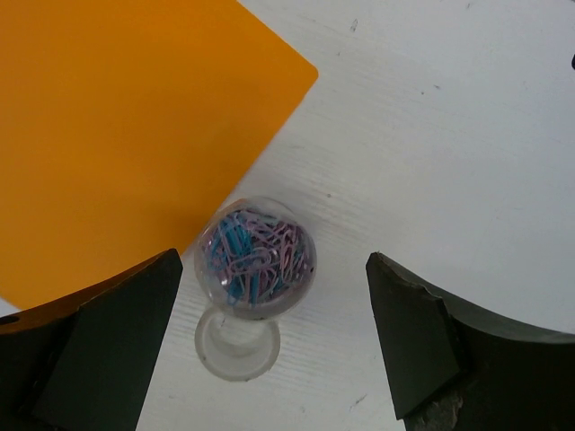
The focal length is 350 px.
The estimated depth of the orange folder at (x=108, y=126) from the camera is 0.198m.
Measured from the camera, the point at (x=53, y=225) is 0.199m away.
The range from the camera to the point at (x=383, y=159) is 0.220m.
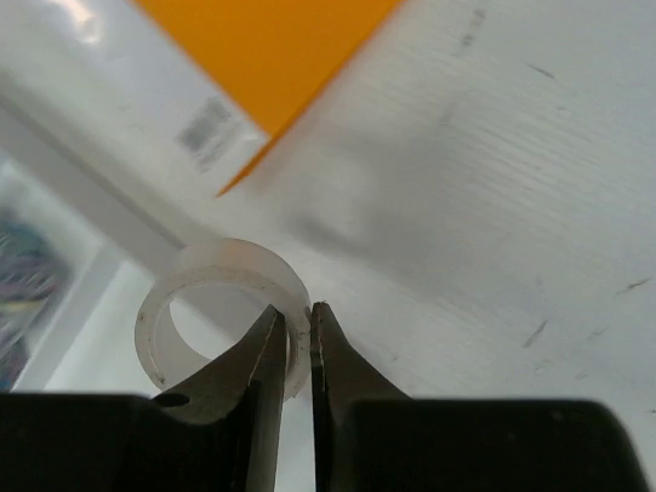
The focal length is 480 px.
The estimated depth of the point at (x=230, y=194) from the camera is 0.232m.
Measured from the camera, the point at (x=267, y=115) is 0.211m away.
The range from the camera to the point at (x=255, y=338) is 0.109m.
